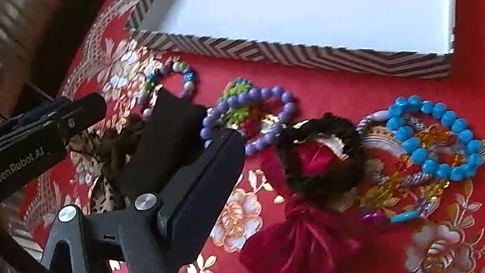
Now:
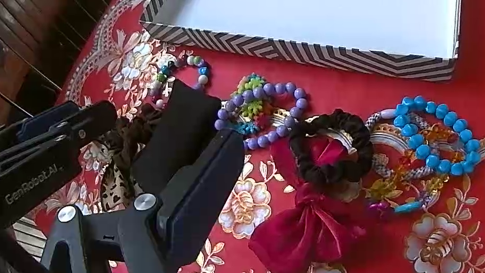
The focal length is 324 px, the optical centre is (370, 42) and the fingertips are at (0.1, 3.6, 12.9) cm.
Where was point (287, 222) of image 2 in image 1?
[278, 235]
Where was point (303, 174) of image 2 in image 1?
[291, 185]
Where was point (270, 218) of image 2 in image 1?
[260, 231]
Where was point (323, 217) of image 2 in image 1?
[314, 230]
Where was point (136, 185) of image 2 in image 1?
[126, 199]
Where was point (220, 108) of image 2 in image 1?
[205, 116]
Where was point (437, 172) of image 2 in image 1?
[436, 177]
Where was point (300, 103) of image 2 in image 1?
[288, 107]
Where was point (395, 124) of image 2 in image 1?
[389, 127]
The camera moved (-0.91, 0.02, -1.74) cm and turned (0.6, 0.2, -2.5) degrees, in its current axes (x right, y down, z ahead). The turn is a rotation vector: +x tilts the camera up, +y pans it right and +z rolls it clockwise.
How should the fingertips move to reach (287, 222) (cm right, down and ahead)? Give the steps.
In image 1: (278, 235)
Lens distortion: too large to triangulate
Depth by eye ≈ 19.2 cm
Right of the camera ≈ -5.6 cm
Down from the camera ≈ 12.3 cm
Offset = (right, down, depth) − fingertips = (-5.6, 12.3, 19.2) − (0.1, 3.6, 12.9) = (-5.7, 8.7, 6.3) cm
Would the fingertips close on that exact spot? no
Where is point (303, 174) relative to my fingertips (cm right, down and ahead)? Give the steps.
In image 1: (291, 185)
Lens distortion: too large to triangulate
Depth by eye ≈ 20.1 cm
Right of the camera ≈ -4.5 cm
Down from the camera ≈ 8.8 cm
Offset = (right, down, depth) − fingertips = (-4.5, 8.8, 20.1) − (0.1, 3.6, 12.9) = (-4.6, 5.2, 7.2) cm
Would the fingertips close on that exact spot? no
